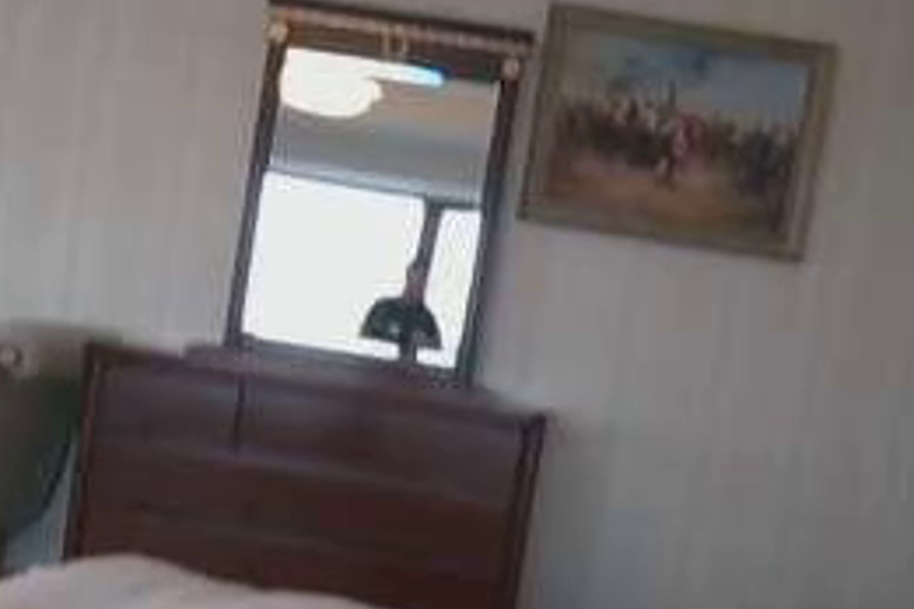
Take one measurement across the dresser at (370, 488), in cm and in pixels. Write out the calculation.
Real span: about 109.8 cm
Edges: (80, 435), (528, 517)
Span in pixels = sqrt((528 - 80)^2 + (517 - 435)^2) = 455 px
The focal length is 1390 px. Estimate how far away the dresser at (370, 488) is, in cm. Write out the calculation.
Depth = focal length * real span / span in pixels = 1390 * 109.8 / 455 = 335.4 cm
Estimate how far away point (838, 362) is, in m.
3.713
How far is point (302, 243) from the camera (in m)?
3.691
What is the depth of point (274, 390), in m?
3.307
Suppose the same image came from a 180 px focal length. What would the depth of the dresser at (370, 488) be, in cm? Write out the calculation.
Depth = focal length * real span / span in pixels = 180 * 109.8 / 455 = 43.4 cm
